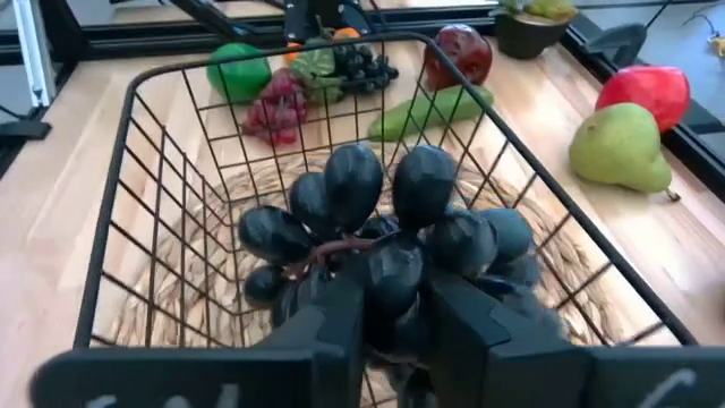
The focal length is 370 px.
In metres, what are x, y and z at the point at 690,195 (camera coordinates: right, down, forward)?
(0.332, -0.010, 0.369)

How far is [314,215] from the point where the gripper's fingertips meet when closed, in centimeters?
3.3

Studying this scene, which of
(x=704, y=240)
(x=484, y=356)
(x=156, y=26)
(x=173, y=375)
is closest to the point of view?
(x=173, y=375)

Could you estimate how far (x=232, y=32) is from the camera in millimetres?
525

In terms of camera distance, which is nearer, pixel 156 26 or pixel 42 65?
pixel 42 65

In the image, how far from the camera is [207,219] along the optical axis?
0.332 meters

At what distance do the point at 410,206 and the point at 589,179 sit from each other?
34.4 centimetres

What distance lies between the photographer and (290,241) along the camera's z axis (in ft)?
0.415

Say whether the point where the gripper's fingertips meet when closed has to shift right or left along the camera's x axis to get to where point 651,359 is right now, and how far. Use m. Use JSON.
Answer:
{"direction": "right", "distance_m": 0.018}

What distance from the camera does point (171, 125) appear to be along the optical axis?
42.9 centimetres

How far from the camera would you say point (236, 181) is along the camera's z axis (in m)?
0.363

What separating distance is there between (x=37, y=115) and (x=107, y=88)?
81mm

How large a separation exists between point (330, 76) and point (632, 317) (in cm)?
36.3

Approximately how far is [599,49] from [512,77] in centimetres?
13.2

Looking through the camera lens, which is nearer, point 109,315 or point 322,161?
point 109,315

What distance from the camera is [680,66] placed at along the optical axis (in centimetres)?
209.9

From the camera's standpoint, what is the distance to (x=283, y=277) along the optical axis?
133 mm

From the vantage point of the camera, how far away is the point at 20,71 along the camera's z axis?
1.642ft

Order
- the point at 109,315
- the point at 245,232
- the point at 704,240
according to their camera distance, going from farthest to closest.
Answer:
1. the point at 704,240
2. the point at 109,315
3. the point at 245,232

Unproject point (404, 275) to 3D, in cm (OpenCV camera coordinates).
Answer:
(1.1, 1.7, 8.9)

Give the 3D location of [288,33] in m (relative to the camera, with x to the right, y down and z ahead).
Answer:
(-0.104, -0.247, 0.529)

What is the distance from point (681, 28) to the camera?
7.943ft

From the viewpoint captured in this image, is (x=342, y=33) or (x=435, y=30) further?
(x=435, y=30)

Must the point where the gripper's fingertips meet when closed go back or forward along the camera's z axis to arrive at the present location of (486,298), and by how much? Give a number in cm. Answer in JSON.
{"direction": "back", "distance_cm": 3.3}

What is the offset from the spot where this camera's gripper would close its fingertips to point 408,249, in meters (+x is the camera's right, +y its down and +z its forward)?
(0.002, -0.007, -0.015)

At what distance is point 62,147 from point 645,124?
0.591 m

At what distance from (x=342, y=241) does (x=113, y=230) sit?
0.303m
